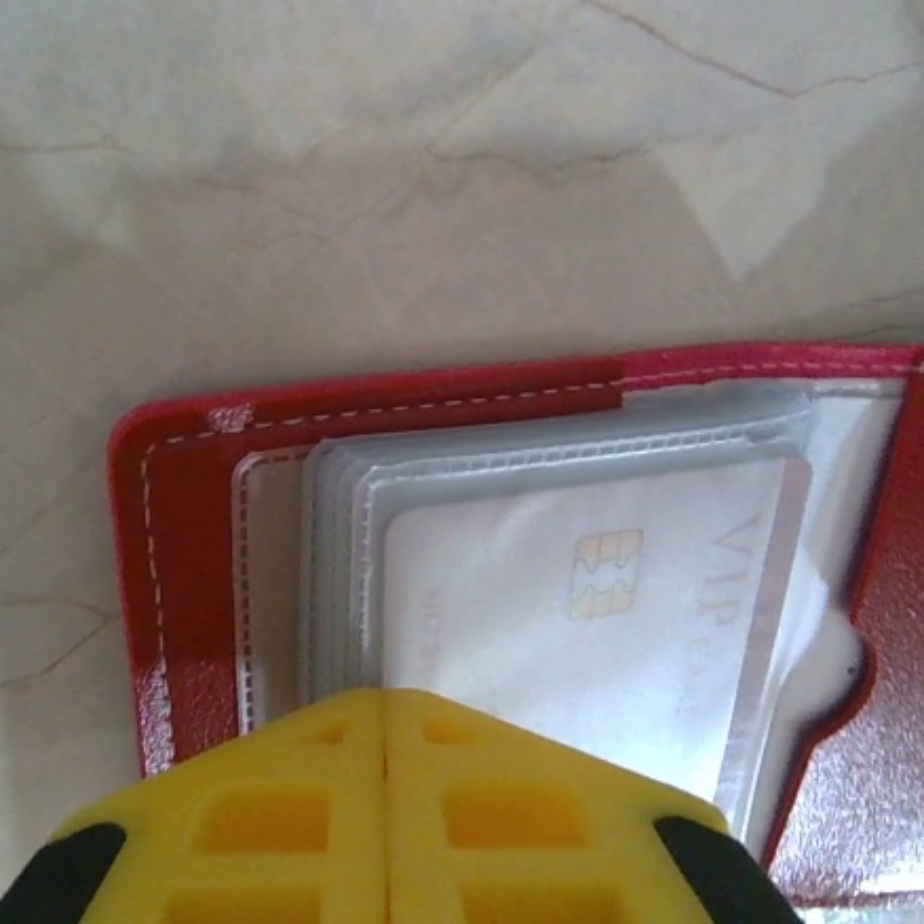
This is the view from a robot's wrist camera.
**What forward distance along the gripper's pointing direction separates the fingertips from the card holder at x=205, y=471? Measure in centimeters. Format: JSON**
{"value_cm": 0.7}

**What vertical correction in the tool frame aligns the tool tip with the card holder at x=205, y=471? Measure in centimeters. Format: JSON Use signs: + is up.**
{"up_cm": 3.0}

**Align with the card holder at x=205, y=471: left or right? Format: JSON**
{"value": "left"}

